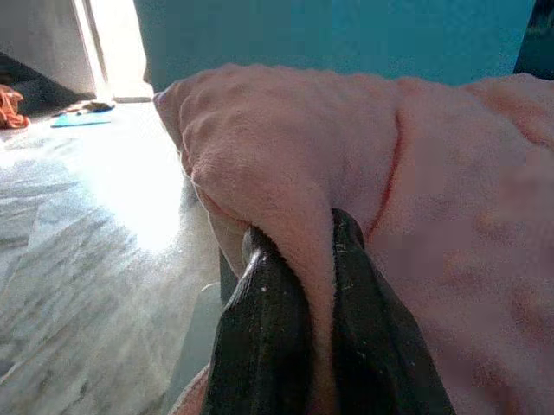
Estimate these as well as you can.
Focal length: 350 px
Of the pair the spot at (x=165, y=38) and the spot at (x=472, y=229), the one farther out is the spot at (x=165, y=38).
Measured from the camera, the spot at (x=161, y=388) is 60.7 centimeters away.
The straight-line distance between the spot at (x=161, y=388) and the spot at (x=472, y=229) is 65.1 centimeters.
